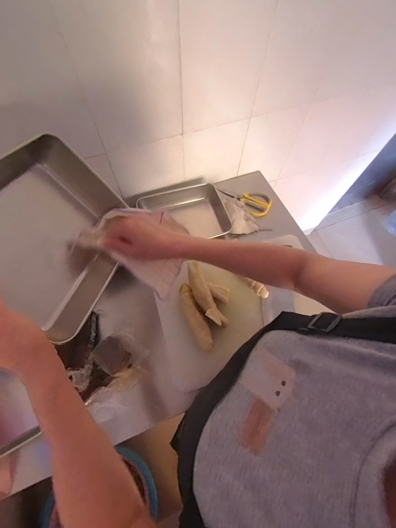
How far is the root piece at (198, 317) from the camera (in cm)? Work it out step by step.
Opposite edges: (181, 285), (210, 350)
Real size ~ 17.6 cm
Apparent size = sqrt((210 - 181)**2 + (350 - 285)**2) = 71 px
Focal length ~ 240 px
Depth = focal length * real size / apparent size = 240 * 17.6 / 71 = 59.5 cm
